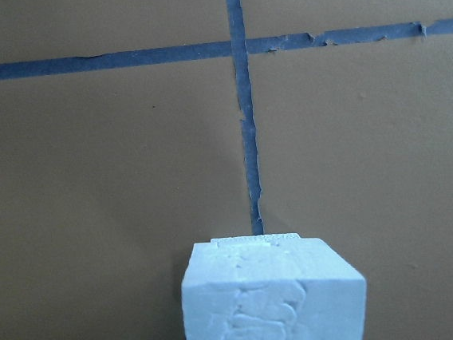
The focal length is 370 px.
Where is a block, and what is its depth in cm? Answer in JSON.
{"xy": [266, 287], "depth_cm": 15.2}
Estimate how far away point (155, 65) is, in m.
0.24
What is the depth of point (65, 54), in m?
0.24
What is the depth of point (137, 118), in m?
0.24
